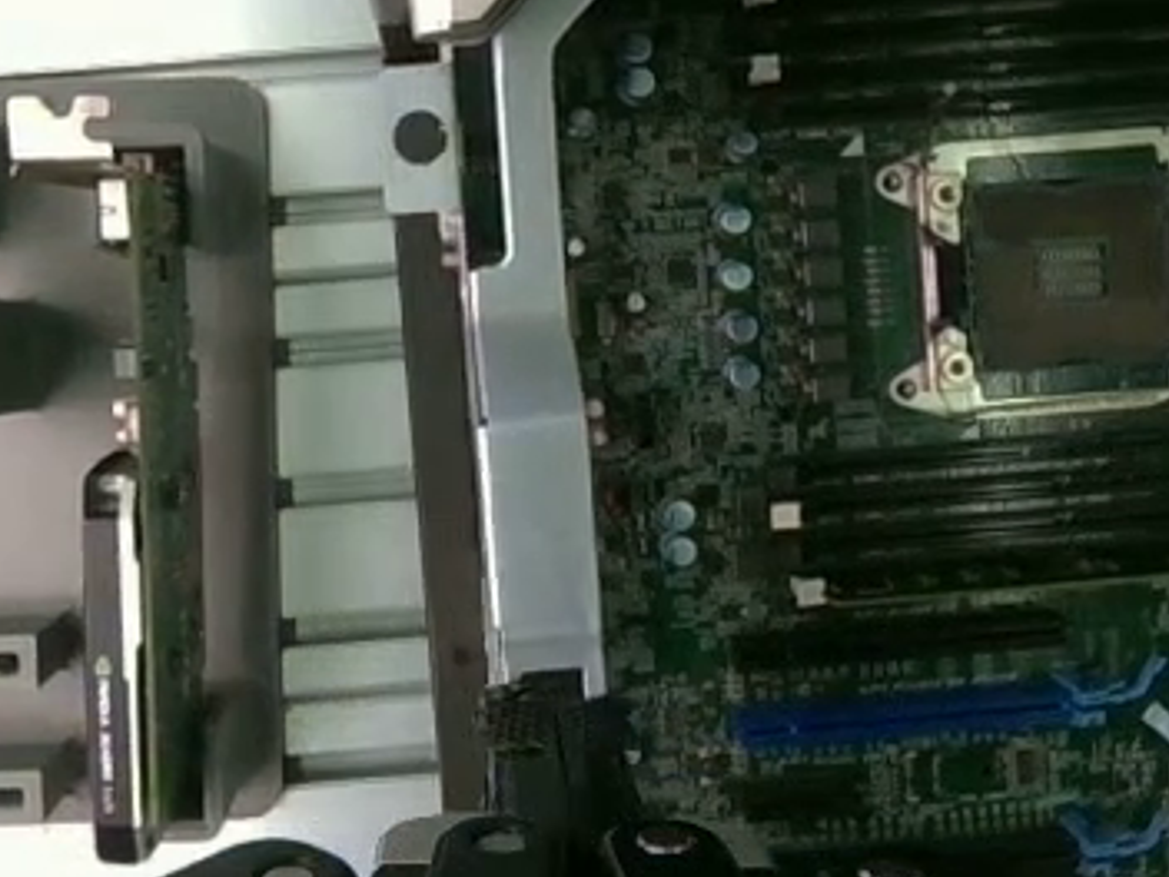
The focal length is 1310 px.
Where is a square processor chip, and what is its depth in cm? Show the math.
Position in the image: (1071, 257)
Endpoints: (1068, 182), (1078, 368)
Apparent size = √((1078 − 1068)² + (368 − 182)²) = 186 px
Actual size ≈ 5.0 cm
Distance from the camera = focal length × actual size ÷ apparent size = 1310 × 5.0 ÷ 186 = 35.2 cm
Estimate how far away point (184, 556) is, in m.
0.322
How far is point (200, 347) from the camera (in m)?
0.364
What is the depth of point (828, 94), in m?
0.348
